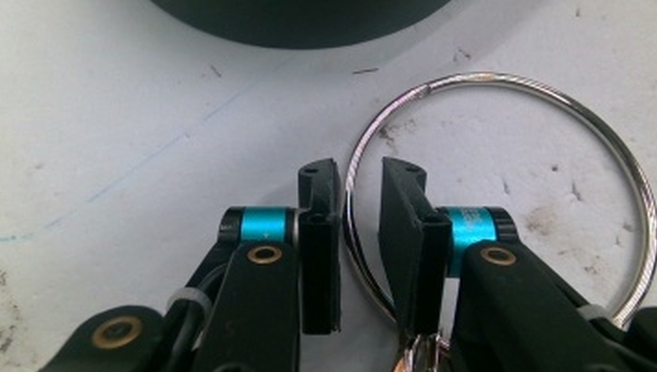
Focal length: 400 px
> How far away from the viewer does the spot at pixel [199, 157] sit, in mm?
The spot at pixel [199, 157] sits about 119 millimeters away.
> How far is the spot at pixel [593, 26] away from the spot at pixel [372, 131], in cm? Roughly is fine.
The distance is about 9 centimeters.
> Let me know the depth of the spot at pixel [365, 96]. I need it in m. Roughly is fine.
About 0.13 meters from the camera.
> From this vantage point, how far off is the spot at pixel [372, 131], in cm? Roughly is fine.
It's about 12 centimeters away.
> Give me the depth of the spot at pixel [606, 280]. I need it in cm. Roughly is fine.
It's 11 centimeters away.
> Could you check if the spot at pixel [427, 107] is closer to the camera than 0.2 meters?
yes
